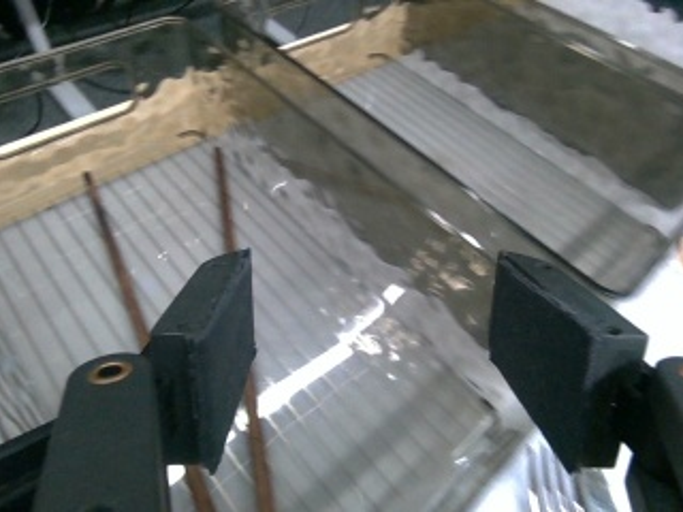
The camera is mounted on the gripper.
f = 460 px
The camera sees pixel (590, 421) at a depth of 7 centimetres.
The estimated depth of pixel (410, 257) from the camera is 20 centimetres.
Measured from the camera, pixel (513, 161) is 32 centimetres away.
